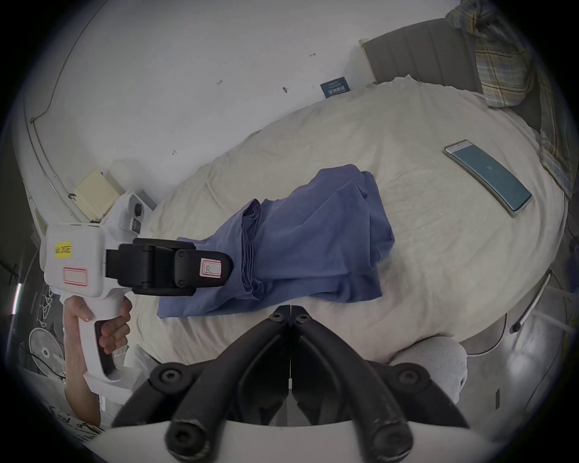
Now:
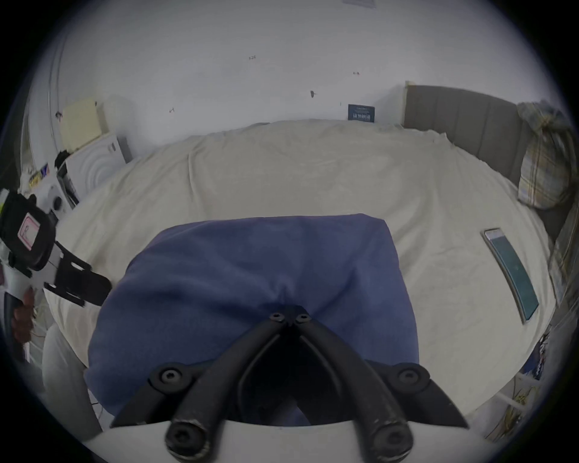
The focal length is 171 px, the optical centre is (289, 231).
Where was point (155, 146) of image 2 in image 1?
[172, 187]
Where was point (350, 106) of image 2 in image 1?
[322, 85]
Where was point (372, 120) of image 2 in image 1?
[347, 89]
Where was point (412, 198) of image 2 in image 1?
[370, 148]
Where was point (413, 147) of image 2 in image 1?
[379, 102]
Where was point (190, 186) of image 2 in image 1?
[217, 203]
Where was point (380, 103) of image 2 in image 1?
[347, 71]
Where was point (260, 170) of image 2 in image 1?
[261, 173]
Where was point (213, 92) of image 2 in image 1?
[202, 123]
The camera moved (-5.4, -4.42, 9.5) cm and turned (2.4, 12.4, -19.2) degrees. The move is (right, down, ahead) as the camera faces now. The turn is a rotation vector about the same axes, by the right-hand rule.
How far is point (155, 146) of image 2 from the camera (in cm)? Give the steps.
Same point in image 1: (172, 187)
Lens distortion: too large to triangulate
Estimated depth ≈ 100.7 cm
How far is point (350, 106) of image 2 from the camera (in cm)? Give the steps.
Same point in image 1: (322, 85)
Lens distortion: too large to triangulate
Estimated depth ≈ 82.8 cm
